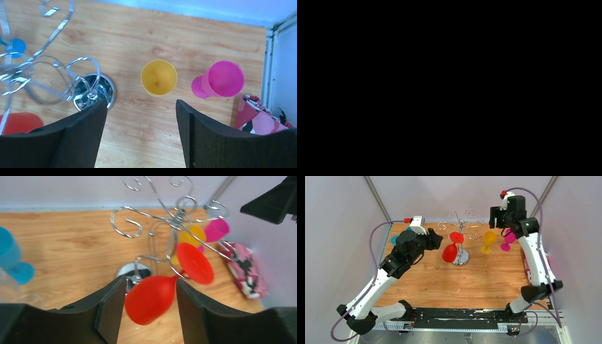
If we only count the gripper's forward direction, how far is the pink patterned cloth at (258,120) from the fingertips?
About 10.1 cm
Please say whether the pink patterned cloth at (258,120) lies to the right of the robot's hand. True or false?
True
